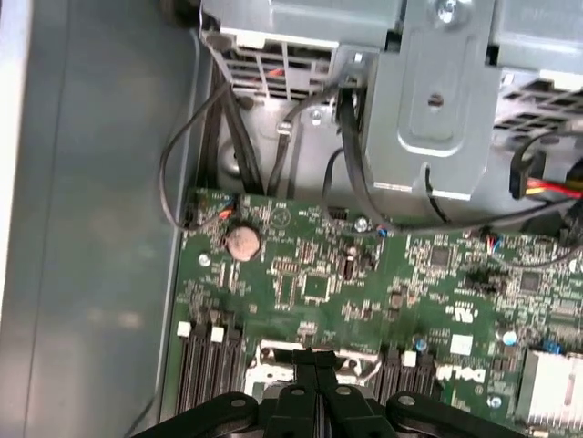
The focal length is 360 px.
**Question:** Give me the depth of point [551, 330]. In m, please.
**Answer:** 0.225 m

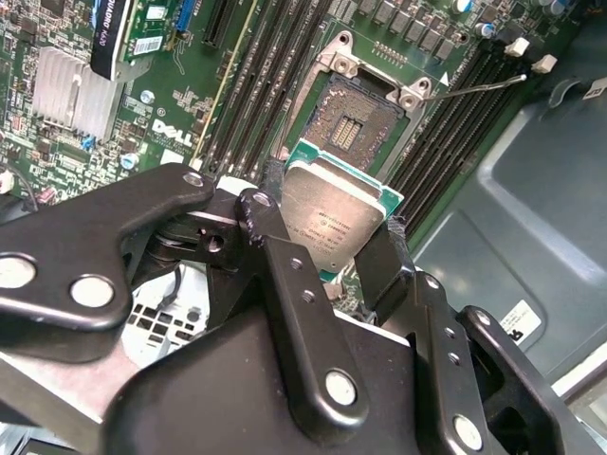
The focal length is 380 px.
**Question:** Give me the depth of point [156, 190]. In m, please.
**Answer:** 0.092 m

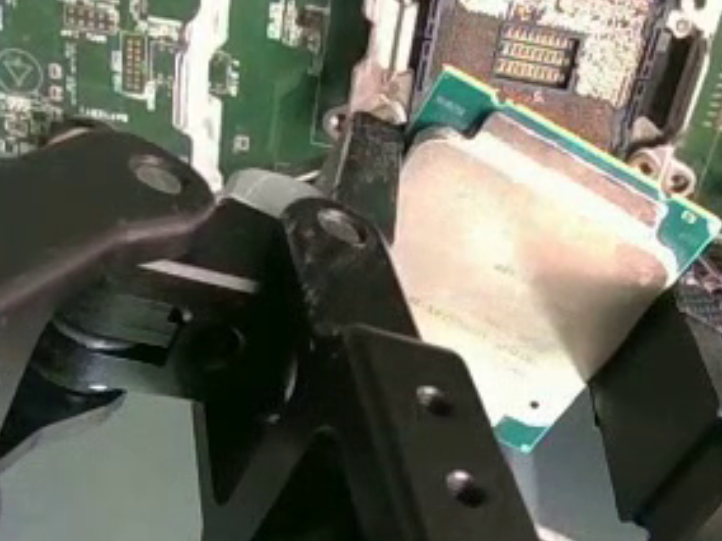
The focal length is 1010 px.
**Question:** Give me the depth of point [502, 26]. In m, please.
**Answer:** 0.253 m

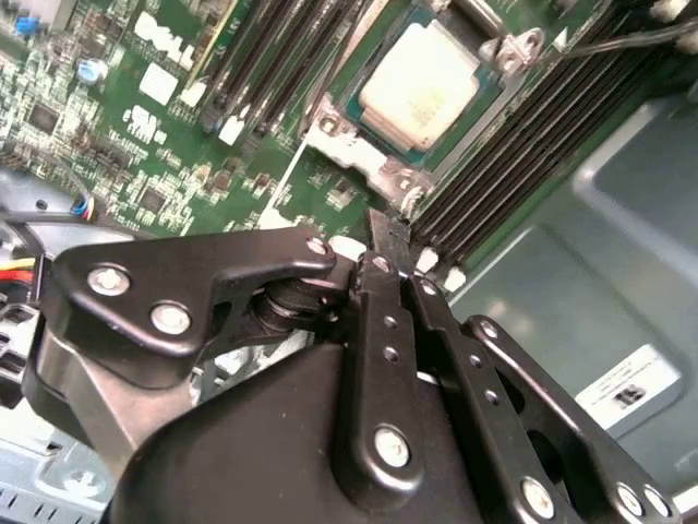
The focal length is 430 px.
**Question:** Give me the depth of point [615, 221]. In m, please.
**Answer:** 0.184 m

